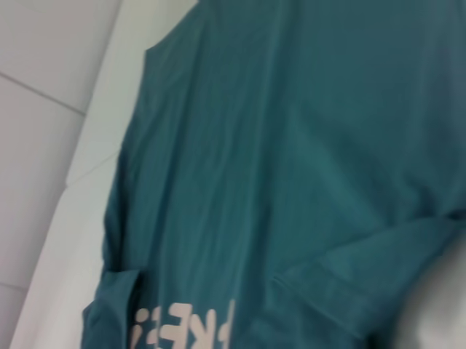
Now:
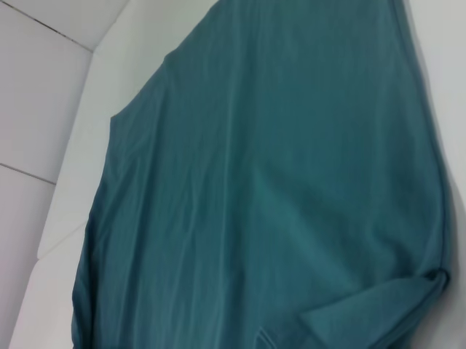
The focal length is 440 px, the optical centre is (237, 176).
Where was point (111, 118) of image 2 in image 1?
[146, 50]
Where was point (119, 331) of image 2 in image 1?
[147, 253]
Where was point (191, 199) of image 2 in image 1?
[223, 137]
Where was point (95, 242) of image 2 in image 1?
[126, 172]
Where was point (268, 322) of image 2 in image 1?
[291, 252]
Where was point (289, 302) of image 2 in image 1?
[313, 235]
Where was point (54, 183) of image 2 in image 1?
[84, 114]
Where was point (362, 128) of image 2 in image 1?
[402, 77]
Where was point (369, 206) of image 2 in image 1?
[400, 153]
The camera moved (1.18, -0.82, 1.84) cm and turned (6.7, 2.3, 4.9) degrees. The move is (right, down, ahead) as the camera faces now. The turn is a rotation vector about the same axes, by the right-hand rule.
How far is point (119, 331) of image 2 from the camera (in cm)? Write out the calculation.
Same point in image 1: (147, 253)
Lens distortion: small
With the camera's turn undone = (147, 253) rotated by (-6.7, -2.3, -4.9) degrees = (135, 317)
Parallax in x = 135 - 119 = 16 px
Pixels from centre = 135 - 237 = -102 px
Depth = (focal length × move right - pixels from centre × move ahead) / parallax = (440 × 1.18 - (-102) × 1.84) / 16 = (519.2 - (-187.68)) / 16 = 706.88 / 16 = 44.2 cm
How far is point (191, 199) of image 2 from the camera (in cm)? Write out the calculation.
Same point in image 1: (223, 137)
Lens distortion: small
With the camera's turn undone = (223, 137) rotated by (-6.7, -2.3, -4.9) degrees = (204, 191)
Parallax in x = 204 - 191 = 13 px
Pixels from centre = 204 - 237 = -33 px
Depth = (focal length × move right - pixels from centre × move ahead) / parallax = (440 × 1.18 - (-33) × 1.84) / 13 = (519.2 - (-60.72)) / 13 = 579.92 / 13 = 44.6 cm
